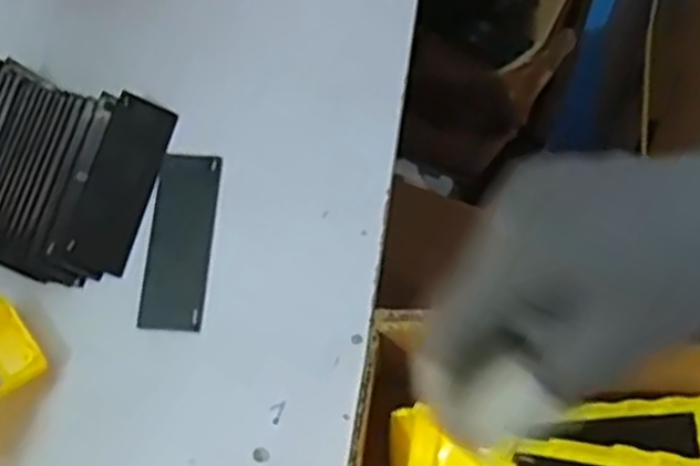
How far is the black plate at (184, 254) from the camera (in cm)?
40.8
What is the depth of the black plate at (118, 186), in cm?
41.3
